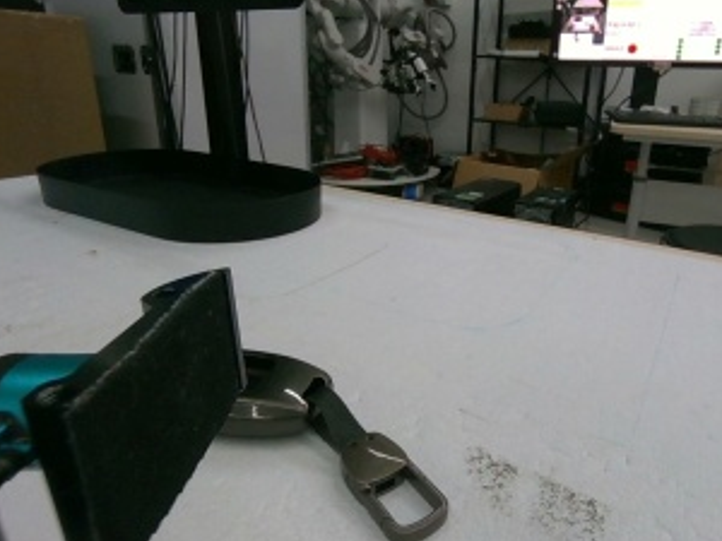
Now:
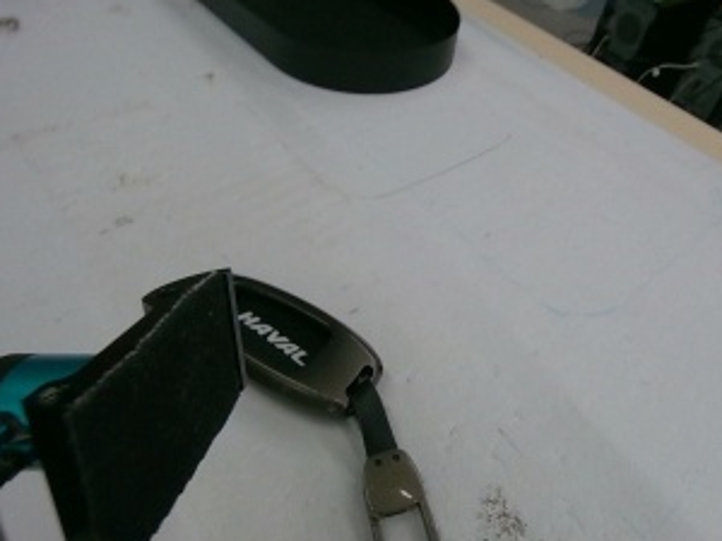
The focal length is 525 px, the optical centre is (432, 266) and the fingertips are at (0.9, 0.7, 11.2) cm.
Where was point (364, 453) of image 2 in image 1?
[335, 455]
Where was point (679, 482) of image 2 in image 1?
[631, 403]
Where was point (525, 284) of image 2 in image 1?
[440, 319]
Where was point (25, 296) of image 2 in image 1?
out of view
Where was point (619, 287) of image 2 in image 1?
[519, 306]
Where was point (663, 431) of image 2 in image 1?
[600, 378]
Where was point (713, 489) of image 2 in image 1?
[660, 400]
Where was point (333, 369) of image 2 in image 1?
[283, 384]
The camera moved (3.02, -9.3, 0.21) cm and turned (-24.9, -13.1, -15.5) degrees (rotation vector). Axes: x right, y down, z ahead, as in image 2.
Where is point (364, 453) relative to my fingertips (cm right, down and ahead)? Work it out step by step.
In image 1: (335, 455)
Lens distortion: small
With the camera's turn undone = (335, 455) rotated by (24.9, 13.1, 15.5) degrees = (445, 205)
Shift in y = 205 − 453 = -248 px
Pixels from centre = 205 − 266 = -61 px
Depth = (focal length × move down − pixels from centre × move ahead) / shift = (525 × (-9.3) − (-61) × 0.21) / (-248) = (-4882.5 − (-12.81)) / (-248) = -4869.69 / (-248) = 19.6 cm
Right of the camera = (x − centre x) × depth / focal length = (364 − 432) × 19.6 / 525 = -2.5 cm
Down from the camera = (y − centre y) × depth / focal length = (453 − 266) × 19.6 / 525 = 7.0 cm
Offset = (right, down, depth) − fingertips = (-2.5, 7.0, 19.6) − (0.9, 0.7, 11.2) = (-3.4, 6.3, 8.4) cm
If I closed now, would that point be between the fingertips? no
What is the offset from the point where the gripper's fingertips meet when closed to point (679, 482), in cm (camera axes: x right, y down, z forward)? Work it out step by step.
In image 1: (631, 403)
Lens distortion: small
With the camera's turn undone = (631, 403) rotated by (24.9, 13.1, 15.5) degrees = (754, 244)
Shift in y = 244 − 482 = -238 px
Pixels from centre = 244 − 266 = -22 px
Depth = (focal length × move down − pixels from centre × move ahead) / shift = (525 × (-9.3) − (-22) × 0.21) / (-238) = (-4882.5 − (-4.62)) / (-238) = -4877.88 / (-238) = 20.5 cm
Right of the camera = (x − centre x) × depth / focal length = (679 − 432) × 20.5 / 525 = 9.6 cm
Down from the camera = (y − centre y) × depth / focal length = (482 − 266) × 20.5 / 525 = 8.4 cm
Offset = (right, down, depth) − fingertips = (9.6, 8.4, 20.5) − (0.9, 0.7, 11.2) = (8.7, 7.7, 9.3) cm
If I closed now, would that point be between the fingertips? no
